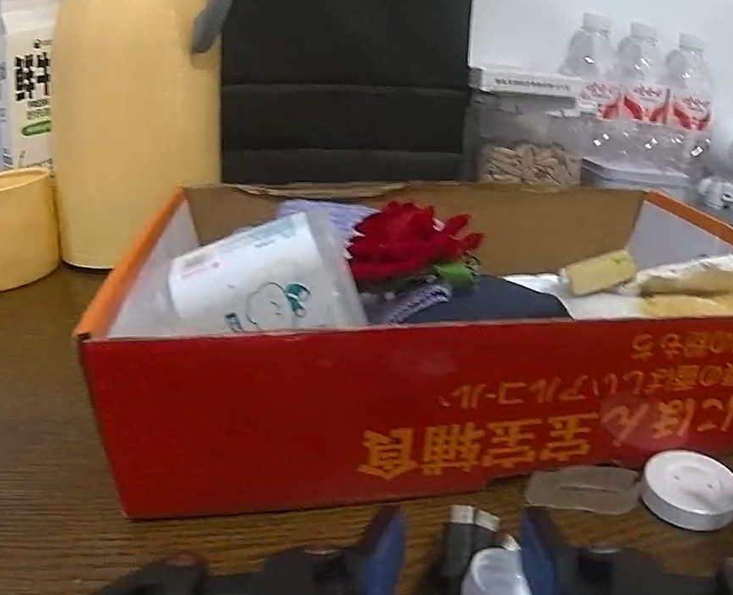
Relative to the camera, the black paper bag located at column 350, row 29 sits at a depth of 0.55m.
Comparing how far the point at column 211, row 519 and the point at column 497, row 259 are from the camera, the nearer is the point at column 211, row 519.
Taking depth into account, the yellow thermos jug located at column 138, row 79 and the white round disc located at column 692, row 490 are 0.42m apart.
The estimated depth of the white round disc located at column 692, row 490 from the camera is 0.20m.
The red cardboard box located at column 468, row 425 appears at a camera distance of 0.20m.
